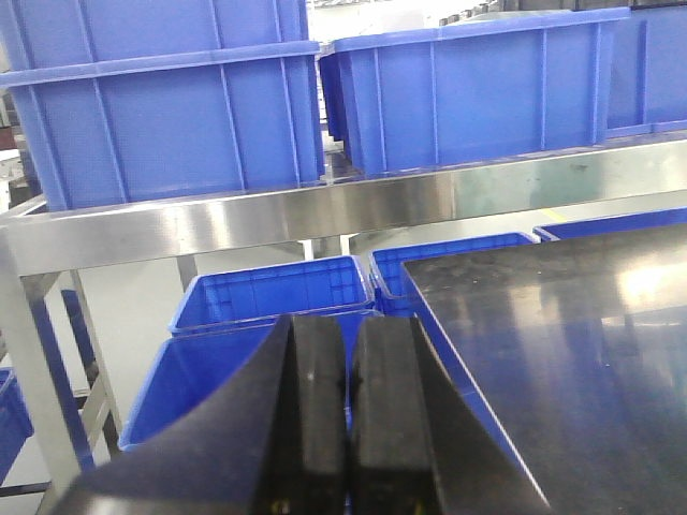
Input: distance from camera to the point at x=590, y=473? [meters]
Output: about 0.293 meters
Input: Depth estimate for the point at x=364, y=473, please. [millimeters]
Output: about 75 millimeters
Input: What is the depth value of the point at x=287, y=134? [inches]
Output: about 24.0 inches
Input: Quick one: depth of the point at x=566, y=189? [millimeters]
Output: about 605 millimeters
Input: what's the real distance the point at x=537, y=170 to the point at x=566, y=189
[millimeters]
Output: about 42 millimeters
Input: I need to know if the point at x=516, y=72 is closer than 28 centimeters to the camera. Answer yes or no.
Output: no
